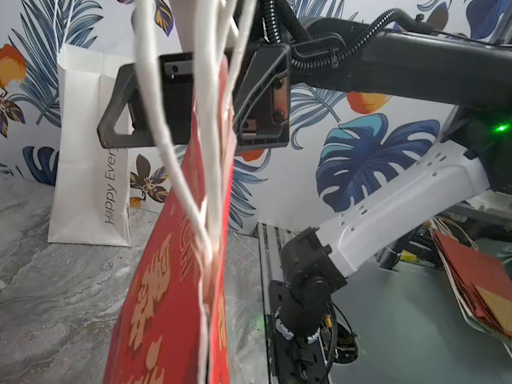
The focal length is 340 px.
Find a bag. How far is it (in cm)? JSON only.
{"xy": [90, 210], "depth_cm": 59.3}
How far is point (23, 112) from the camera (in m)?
0.753
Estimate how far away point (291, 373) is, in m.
0.469
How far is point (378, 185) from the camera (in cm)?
73.7
